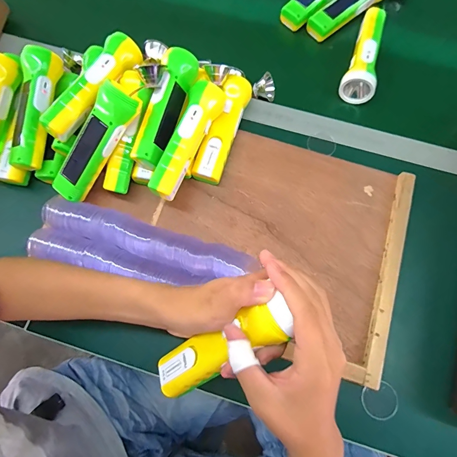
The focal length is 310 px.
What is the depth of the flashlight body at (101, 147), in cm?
41.0
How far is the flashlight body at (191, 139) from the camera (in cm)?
42.1
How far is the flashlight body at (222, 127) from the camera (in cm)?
46.5
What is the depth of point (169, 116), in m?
0.403
